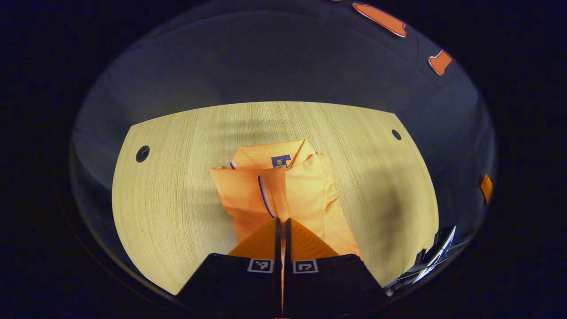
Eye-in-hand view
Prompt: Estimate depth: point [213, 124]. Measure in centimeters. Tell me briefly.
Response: Looking through the camera, point [213, 124] is about 32.2cm away.

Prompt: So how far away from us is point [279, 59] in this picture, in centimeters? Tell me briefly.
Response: Point [279, 59] lies at roughly 21.7cm from the camera.

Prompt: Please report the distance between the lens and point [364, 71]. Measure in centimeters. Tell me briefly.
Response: Point [364, 71] lies at roughly 25.9cm from the camera.

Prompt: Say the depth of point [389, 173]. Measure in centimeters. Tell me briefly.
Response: Looking through the camera, point [389, 173] is about 31.6cm away.

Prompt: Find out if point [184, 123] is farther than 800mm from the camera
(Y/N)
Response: N

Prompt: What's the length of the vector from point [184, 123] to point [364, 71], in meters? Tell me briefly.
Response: A straight line from point [184, 123] to point [364, 71] would be 0.526m long.

